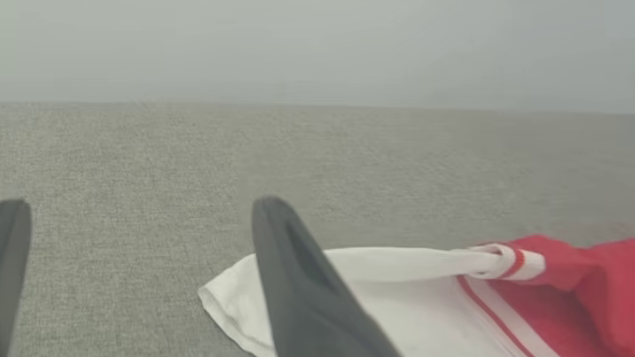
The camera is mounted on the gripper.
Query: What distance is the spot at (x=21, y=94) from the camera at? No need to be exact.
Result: 51 cm
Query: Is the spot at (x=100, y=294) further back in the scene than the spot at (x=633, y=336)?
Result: no
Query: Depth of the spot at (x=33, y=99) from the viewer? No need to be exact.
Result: 51 cm
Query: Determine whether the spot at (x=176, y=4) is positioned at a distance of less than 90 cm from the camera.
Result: yes
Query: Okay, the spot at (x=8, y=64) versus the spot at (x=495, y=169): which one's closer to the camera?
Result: the spot at (x=495, y=169)
